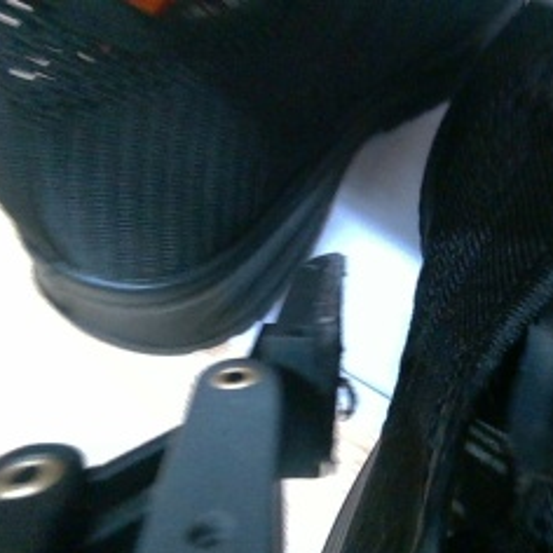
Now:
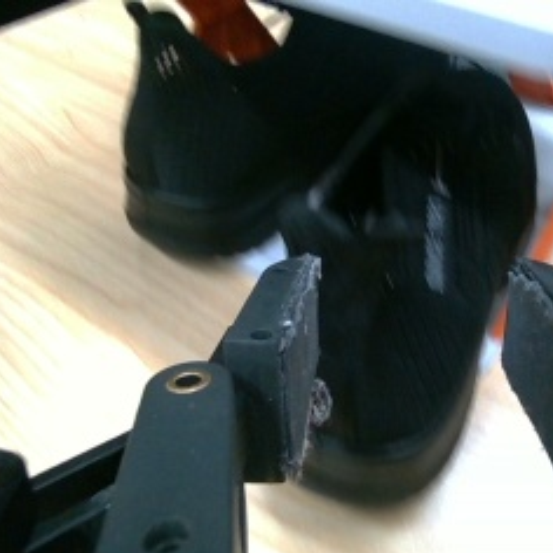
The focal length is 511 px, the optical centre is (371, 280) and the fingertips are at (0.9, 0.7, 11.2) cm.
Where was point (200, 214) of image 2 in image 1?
[156, 298]
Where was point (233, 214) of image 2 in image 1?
[217, 285]
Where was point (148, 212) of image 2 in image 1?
[65, 296]
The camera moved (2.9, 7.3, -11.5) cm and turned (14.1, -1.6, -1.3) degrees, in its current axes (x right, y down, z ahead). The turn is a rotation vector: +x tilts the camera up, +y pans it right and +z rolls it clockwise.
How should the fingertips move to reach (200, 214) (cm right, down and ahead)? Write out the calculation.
In image 1: (156, 298)
Lens distortion: small
With the camera's turn undone = (156, 298) rotated by (-14.1, 1.6, 1.3) degrees = (163, 422)
Shift in y = 422 − 214 = 208 px
Pixels from centre = 422 − 280 = 142 px
Depth = (focal length × move down − pixels from centre × move ahead) / shift = (511 × 7.3 − 142 × (-11.5)) / 208 = (3730.3 − (-1633)) / 208 = 5363.3 / 208 = 25.8 cm
Right of the camera = (x − centre x) × depth / focal length = (200 − 371) × 25.8 / 511 = -8.6 cm
Down from the camera = (y − centre y) × depth / focal length = (214 − 280) × 25.8 / 511 = -3.3 cm
From the fingertips = (right, down, depth) − fingertips = (-8.6, -3.3, 25.8) − (0.9, 0.7, 11.2) = (-9.5, -4.0, 14.6) cm
Would the fingertips close on that exact spot? no
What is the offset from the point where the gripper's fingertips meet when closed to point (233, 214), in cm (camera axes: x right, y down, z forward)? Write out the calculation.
In image 1: (217, 285)
Lens distortion: small
With the camera's turn undone = (217, 285) rotated by (-14.1, 1.6, 1.3) degrees = (226, 410)
Shift in y = 410 − 214 = 196 px
Pixels from centre = 410 − 280 = 130 px
Depth = (focal length × move down − pixels from centre × move ahead) / shift = (511 × 7.3 − 130 × (-11.5)) / 196 = (3730.3 − (-1495)) / 196 = 5225.3 / 196 = 26.7 cm
Right of the camera = (x − centre x) × depth / focal length = (233 − 371) × 26.7 / 511 = -7.2 cm
Down from the camera = (y − centre y) × depth / focal length = (214 − 280) × 26.7 / 511 = -3.4 cm
From the fingertips = (right, down, depth) − fingertips = (-7.2, -3.4, 26.7) − (0.9, 0.7, 11.2) = (-8.1, -4.1, 15.5) cm
Would the fingertips close on that exact spot? no
